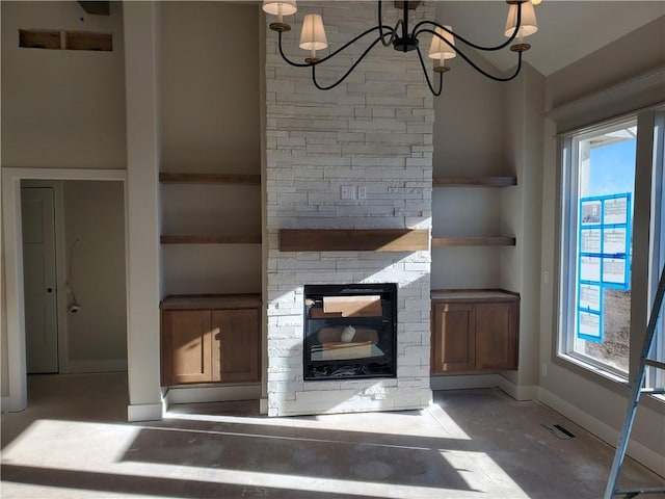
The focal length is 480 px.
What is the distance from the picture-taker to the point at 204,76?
4219mm

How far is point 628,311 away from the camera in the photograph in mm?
3357

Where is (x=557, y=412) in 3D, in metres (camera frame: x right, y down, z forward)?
(1.88, 1.36, 4.00)

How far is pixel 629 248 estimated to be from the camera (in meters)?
3.33

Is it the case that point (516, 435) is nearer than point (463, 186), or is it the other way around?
point (516, 435)

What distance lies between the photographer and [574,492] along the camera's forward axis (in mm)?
2793

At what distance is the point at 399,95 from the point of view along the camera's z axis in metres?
4.02

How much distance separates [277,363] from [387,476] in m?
1.32

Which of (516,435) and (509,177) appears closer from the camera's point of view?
(516,435)

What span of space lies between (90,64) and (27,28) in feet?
1.84

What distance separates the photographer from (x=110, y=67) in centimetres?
407

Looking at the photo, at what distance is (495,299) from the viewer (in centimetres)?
427

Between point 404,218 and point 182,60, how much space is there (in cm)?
238

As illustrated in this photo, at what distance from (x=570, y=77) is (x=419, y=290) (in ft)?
6.89

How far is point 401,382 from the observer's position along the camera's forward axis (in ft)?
13.4

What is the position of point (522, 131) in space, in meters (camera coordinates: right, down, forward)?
(1.69, -1.05, 4.25)

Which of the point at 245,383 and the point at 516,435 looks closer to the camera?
the point at 516,435

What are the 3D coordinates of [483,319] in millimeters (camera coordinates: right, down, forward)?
(1352, 627, 4277)

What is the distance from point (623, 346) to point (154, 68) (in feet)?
13.4

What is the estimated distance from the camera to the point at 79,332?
511cm

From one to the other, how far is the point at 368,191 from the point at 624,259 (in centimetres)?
196
